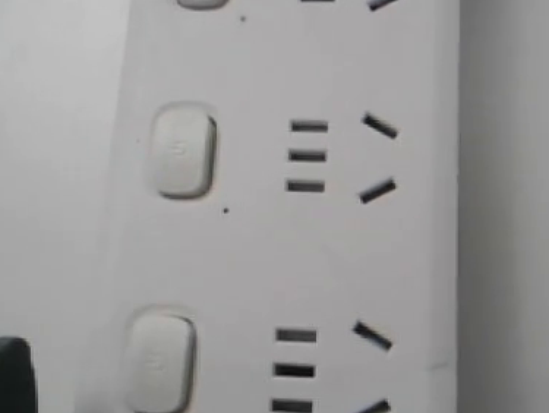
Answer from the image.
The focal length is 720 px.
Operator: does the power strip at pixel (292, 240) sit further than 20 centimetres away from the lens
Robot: no
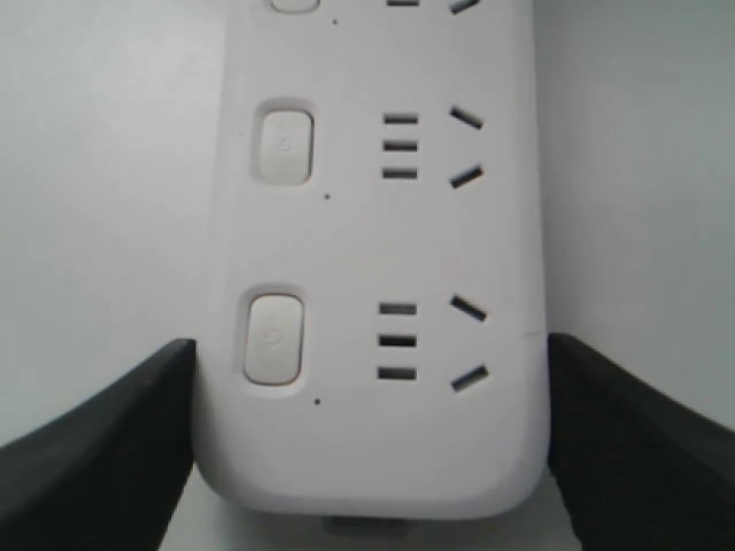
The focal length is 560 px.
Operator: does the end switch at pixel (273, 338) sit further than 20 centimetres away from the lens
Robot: no
